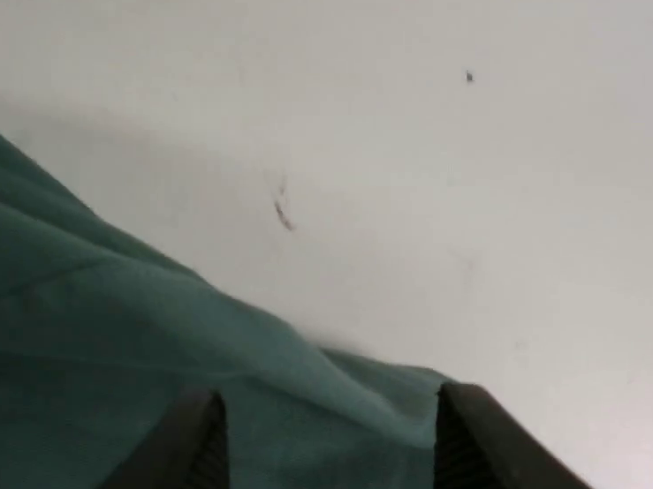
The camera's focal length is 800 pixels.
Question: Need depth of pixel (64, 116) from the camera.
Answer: 0.229 m.

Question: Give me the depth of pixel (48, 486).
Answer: 0.221 m.

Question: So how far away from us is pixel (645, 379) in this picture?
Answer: 0.253 m.

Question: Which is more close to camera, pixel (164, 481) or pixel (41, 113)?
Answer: Pixel (164, 481).

